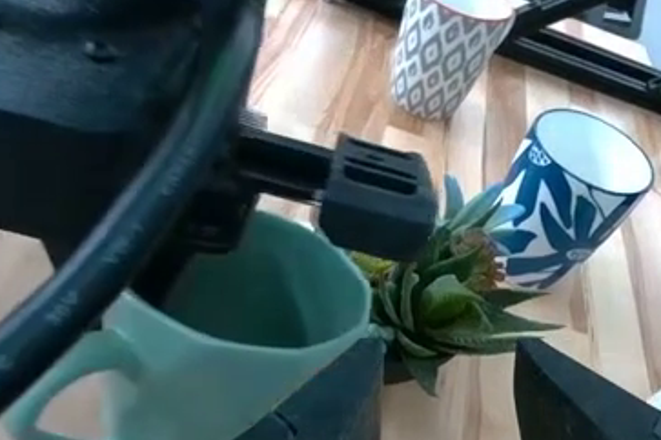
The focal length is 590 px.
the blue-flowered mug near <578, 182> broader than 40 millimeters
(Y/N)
Y
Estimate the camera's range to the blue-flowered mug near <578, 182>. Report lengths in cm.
Approximately 34.5 centimeters.
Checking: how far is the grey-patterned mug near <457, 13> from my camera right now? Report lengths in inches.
Roughly 17.7 inches.
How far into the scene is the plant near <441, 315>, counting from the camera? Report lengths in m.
I'd say 0.265 meters.
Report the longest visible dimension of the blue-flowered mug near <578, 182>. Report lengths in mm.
I'd say 113 millimeters.
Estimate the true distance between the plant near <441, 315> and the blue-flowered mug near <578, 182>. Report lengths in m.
That's roughly 0.137 meters.
